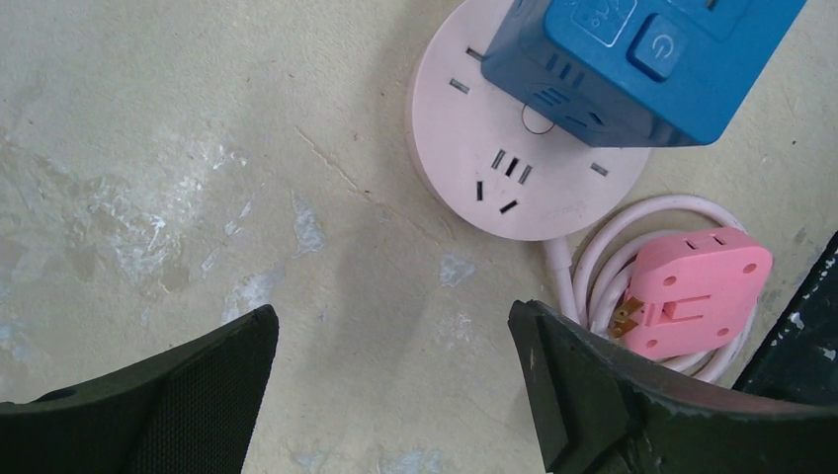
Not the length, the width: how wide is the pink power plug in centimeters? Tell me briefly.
5.8 centimetres wide.
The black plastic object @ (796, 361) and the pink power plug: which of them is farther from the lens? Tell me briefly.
Looks like the black plastic object.
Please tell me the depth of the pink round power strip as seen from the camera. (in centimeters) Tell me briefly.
Depth: 16.6 centimetres.
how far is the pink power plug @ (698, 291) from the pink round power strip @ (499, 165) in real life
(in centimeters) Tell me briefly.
Roughly 10.8 centimetres in a straight line.
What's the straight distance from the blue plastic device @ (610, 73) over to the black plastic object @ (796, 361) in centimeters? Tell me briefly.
Somewhere around 23.8 centimetres.
